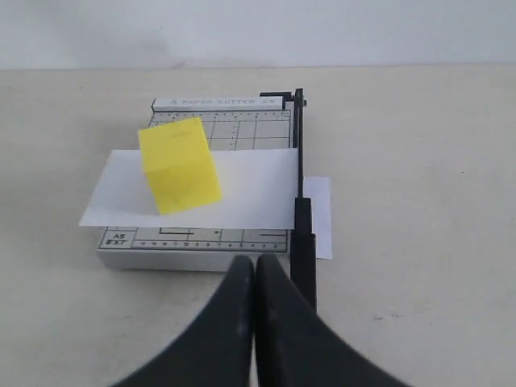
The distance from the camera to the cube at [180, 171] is 35 centimeters.
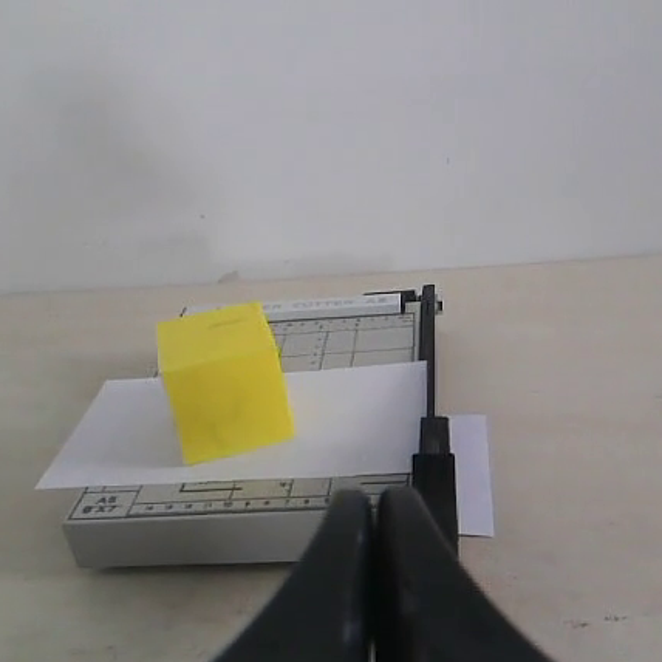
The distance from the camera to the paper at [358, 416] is 44 centimeters.
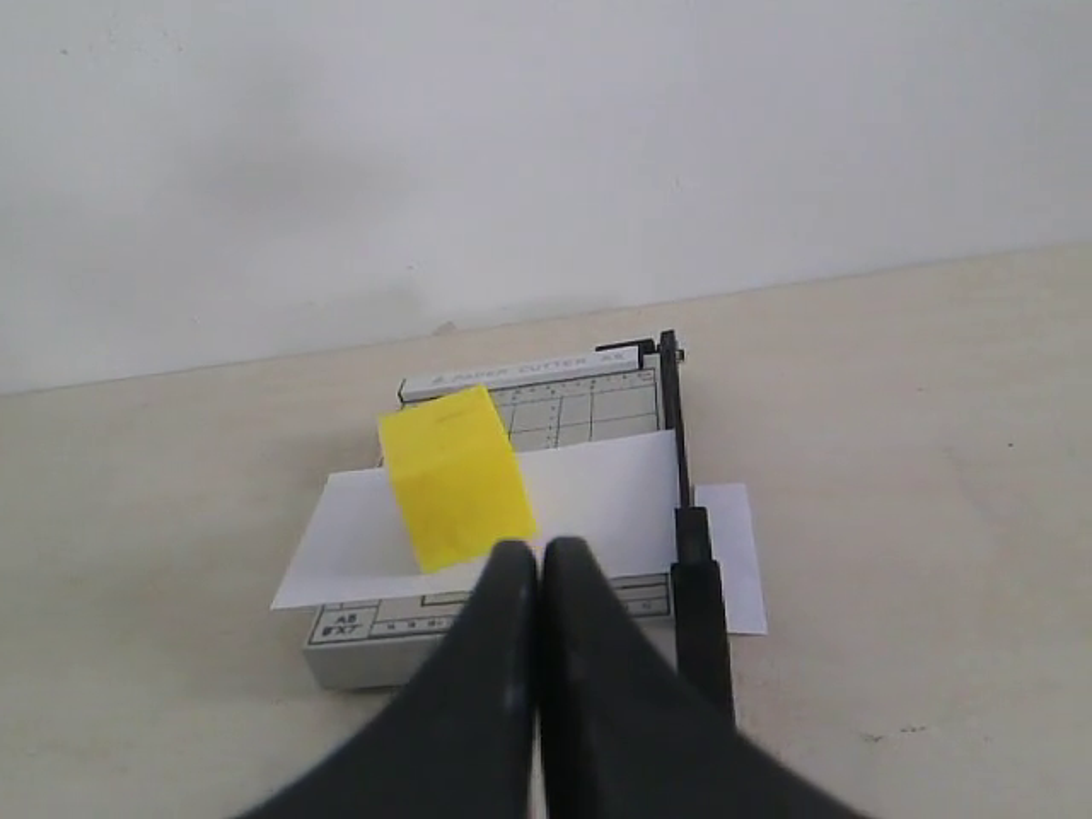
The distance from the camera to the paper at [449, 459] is 40 centimeters.
